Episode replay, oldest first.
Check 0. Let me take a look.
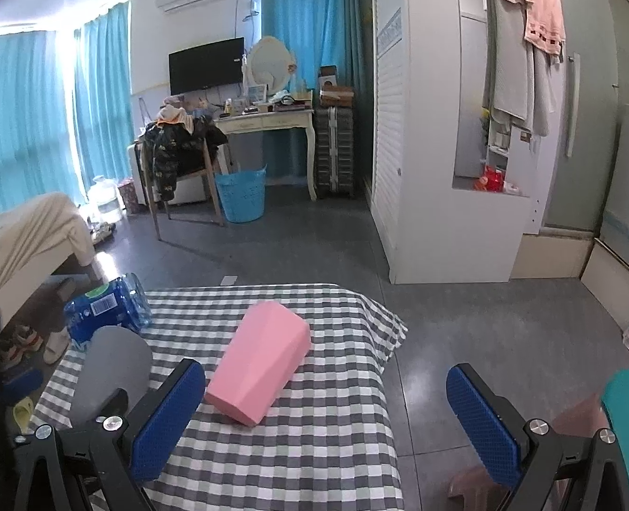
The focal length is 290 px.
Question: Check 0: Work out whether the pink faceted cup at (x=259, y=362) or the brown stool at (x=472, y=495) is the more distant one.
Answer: I'd go with the brown stool.

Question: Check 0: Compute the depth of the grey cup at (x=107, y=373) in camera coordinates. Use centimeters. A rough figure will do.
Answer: The grey cup at (x=107, y=373) sits about 18 cm away.

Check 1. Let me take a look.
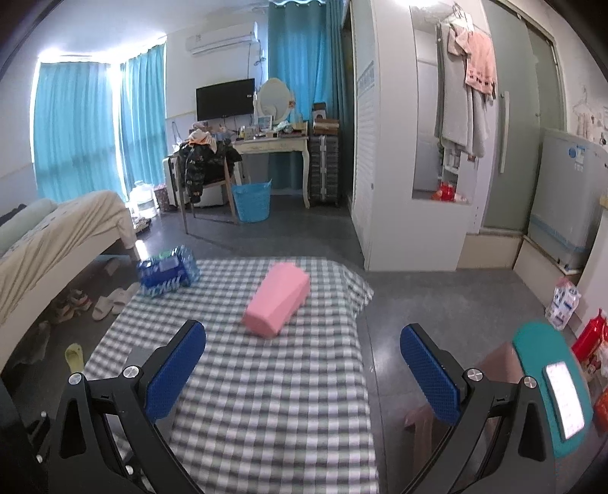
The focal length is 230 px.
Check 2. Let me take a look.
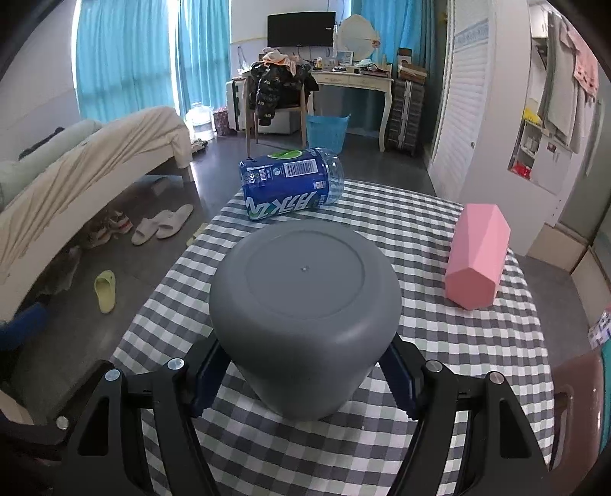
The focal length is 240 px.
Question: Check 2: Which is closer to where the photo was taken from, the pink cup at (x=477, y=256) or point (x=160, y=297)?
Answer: That would be the pink cup at (x=477, y=256).

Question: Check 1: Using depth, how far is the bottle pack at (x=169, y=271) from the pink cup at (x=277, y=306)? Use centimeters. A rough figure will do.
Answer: About 21 cm, straight-line.

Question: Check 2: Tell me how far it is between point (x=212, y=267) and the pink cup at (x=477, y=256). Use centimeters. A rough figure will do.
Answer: Best guess: 23 cm.

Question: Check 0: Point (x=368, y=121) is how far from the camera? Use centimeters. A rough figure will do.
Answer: It's roughly 206 cm from the lens.

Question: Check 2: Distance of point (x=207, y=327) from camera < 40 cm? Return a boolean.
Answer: true

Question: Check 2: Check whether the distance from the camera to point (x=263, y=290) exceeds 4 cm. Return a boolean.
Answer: true

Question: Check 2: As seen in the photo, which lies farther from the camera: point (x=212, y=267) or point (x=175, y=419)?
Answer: Point (x=212, y=267) is farther.

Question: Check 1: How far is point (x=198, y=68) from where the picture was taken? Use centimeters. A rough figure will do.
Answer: Roughly 194 cm from the viewpoint.

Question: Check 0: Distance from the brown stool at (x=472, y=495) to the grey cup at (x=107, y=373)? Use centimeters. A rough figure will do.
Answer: 69 cm

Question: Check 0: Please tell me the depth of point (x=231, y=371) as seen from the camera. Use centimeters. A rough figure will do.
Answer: 20 cm from the camera.

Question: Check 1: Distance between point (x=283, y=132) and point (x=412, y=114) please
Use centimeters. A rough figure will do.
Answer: About 147 cm, straight-line.

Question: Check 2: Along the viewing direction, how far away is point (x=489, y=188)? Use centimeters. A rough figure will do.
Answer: Looks like 83 cm.

